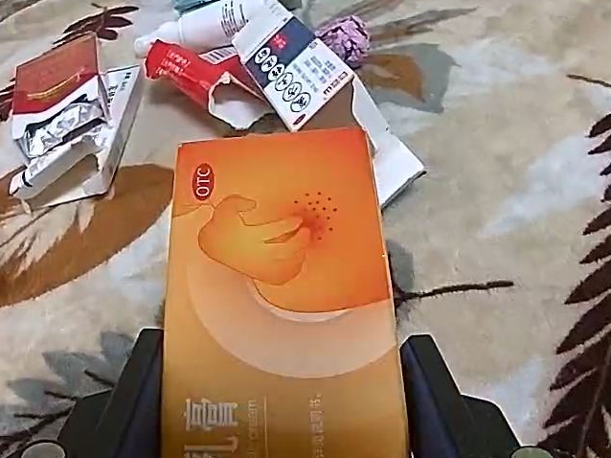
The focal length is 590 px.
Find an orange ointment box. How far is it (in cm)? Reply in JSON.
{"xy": [284, 439], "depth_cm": 9.8}
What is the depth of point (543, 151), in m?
0.237
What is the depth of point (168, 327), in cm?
11.2
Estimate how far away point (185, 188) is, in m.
0.132
